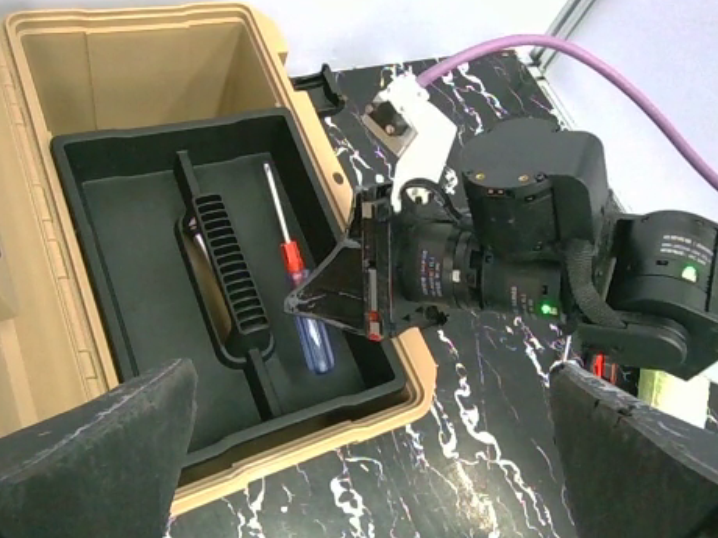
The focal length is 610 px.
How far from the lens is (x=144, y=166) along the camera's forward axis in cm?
53.9

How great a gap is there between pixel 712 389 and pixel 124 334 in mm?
746

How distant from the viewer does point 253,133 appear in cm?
56.6

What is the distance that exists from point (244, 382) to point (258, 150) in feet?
0.74

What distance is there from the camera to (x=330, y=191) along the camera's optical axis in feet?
1.78

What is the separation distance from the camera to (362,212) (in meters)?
0.38

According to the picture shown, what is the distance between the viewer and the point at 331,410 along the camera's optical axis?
0.45 meters

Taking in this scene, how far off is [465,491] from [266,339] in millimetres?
301

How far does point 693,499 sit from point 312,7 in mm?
755

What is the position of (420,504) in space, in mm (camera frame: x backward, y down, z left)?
(-613, 242, -63)

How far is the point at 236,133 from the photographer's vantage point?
55.7 centimetres

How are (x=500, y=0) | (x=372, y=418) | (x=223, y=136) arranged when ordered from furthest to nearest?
1. (x=500, y=0)
2. (x=223, y=136)
3. (x=372, y=418)

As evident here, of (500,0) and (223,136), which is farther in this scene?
(500,0)

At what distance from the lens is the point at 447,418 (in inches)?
26.23

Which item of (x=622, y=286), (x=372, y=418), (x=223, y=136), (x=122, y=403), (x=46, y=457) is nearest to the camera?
(x=46, y=457)

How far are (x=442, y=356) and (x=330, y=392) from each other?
0.23 metres

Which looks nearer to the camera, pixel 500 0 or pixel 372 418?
pixel 372 418

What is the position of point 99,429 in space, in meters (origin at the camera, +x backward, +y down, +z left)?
(-0.100, 0.027, 0.043)

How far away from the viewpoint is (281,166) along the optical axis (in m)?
0.58

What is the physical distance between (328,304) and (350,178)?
0.37 metres

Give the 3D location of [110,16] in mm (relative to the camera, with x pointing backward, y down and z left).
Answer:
(-572, -232, 229)

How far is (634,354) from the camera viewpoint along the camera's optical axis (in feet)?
1.04

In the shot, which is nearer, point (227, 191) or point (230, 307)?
point (230, 307)
